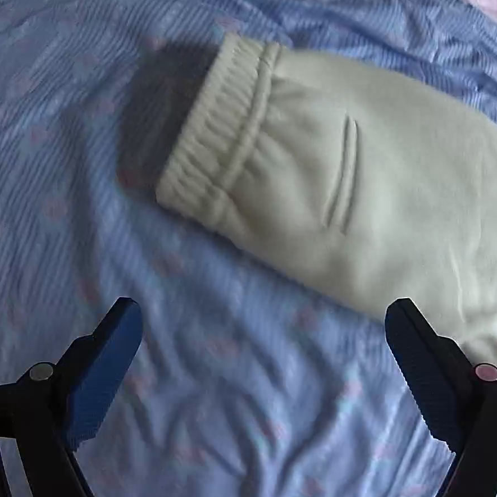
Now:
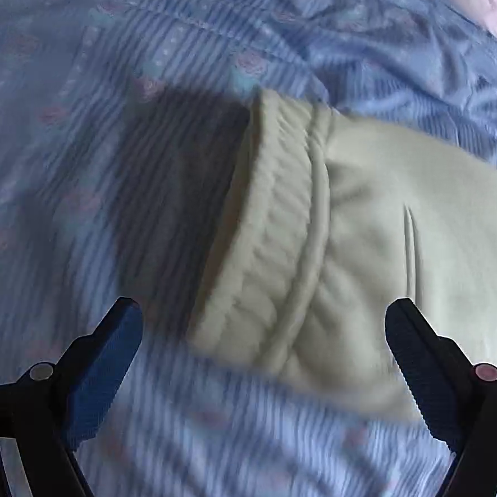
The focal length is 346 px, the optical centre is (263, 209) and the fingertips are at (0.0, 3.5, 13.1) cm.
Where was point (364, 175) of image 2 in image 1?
[305, 85]
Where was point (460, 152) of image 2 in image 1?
[413, 82]
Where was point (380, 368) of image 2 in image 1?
[310, 227]
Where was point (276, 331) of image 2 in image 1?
[218, 179]
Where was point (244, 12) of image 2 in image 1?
out of view
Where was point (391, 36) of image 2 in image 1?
[354, 3]
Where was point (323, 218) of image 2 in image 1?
[261, 106]
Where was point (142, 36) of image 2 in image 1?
[152, 10]
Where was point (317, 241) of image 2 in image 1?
[254, 119]
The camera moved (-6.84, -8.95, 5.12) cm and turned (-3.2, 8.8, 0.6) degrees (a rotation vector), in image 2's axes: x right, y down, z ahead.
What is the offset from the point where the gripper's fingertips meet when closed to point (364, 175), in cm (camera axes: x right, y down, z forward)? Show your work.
In image 1: (305, 85)
Lens distortion: small
Without the rotation = (305, 85) rotated by (3.2, -8.8, -0.6) degrees = (251, 63)
Disparity in x = 251 - 364 = -113 px
Pixels from centre = 251 - 263 = -12 px
Depth = (focal length × move right - pixels from centre × move ahead) / disparity = (346 × (-6.84) - (-12) × 5.12) / (-113) = (-2366.64 - (-61.44)) / (-113) = -2305.2 / (-113) = 20.4 cm
Right of the camera ≈ 6.1 cm
Down from the camera ≈ -2.1 cm
Offset = (right, down, depth) - fingertips = (6.1, -2.1, 20.4) - (0.0, 3.5, 13.1) = (6.1, -5.6, 7.3) cm
Between the fingers? no
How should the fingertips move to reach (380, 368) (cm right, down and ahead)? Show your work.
In image 1: (310, 227)
Lens distortion: too large to triangulate
Depth ≈ 17.1 cm
Right of the camera ≈ 6.5 cm
Down from the camera ≈ 8.9 cm
Offset = (right, down, depth) - fingertips = (6.5, 8.9, 17.1) - (0.0, 3.5, 13.1) = (6.5, 5.4, 4.0) cm
Between the fingers? no
